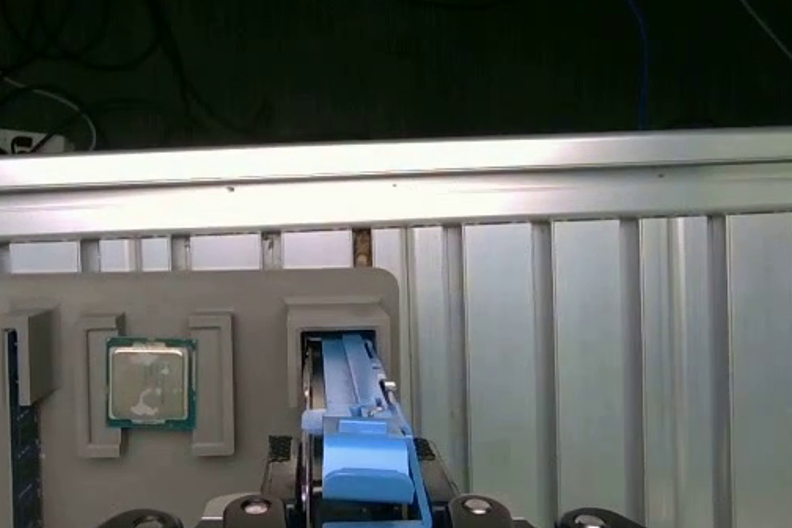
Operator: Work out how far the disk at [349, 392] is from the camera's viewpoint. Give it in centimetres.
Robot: 16.9 centimetres or so.
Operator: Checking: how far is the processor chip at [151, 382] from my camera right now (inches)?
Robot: That's 10.0 inches.
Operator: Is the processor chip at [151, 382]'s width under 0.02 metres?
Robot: No
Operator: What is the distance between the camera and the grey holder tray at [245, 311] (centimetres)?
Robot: Estimated at 26.5 centimetres.
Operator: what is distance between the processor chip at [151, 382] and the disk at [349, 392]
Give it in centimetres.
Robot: Roughly 11.6 centimetres.
